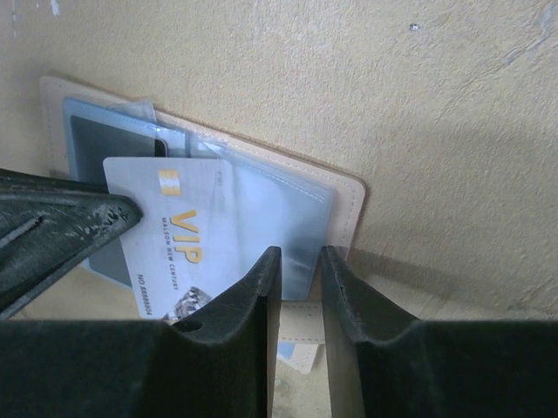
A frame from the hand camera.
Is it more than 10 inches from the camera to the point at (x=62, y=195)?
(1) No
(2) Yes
1
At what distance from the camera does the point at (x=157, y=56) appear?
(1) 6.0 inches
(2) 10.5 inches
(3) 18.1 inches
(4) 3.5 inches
1
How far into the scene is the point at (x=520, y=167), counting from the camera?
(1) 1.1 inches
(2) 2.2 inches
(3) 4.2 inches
3
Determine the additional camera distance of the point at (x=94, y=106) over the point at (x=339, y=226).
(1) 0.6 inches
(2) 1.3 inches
2
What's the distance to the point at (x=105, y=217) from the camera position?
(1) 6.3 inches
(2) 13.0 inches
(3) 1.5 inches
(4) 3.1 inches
1
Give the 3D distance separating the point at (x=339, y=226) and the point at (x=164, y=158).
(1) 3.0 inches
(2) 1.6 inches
1
